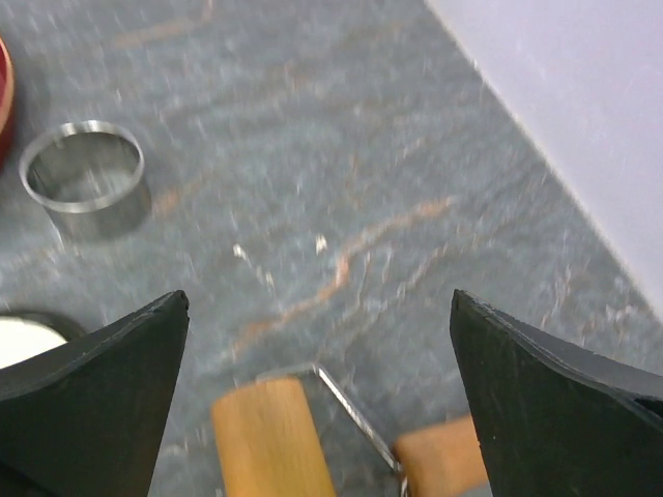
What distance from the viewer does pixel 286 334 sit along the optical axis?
0.757 feet

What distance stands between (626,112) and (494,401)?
27.5cm

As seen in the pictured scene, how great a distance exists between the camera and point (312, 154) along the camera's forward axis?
305 millimetres

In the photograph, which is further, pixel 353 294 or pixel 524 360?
pixel 353 294

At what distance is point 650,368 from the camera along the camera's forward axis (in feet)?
0.817

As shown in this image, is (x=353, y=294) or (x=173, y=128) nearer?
(x=353, y=294)

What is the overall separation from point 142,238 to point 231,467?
14.1 cm

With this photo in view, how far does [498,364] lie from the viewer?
110 mm

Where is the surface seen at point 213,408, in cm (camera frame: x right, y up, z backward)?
(-4.7, -6.4, -17.7)

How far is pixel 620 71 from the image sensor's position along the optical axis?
0.298m

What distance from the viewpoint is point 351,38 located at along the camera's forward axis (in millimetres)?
388

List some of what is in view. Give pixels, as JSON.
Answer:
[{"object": "small metal ring", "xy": [82, 166]}]

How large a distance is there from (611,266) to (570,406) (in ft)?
0.817

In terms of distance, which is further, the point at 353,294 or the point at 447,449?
the point at 353,294

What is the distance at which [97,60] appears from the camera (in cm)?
32.9

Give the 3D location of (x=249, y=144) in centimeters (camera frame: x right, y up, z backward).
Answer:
(-5.6, 7.1, -30.2)

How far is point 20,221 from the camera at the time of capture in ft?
0.806

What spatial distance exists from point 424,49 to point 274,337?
0.979 ft
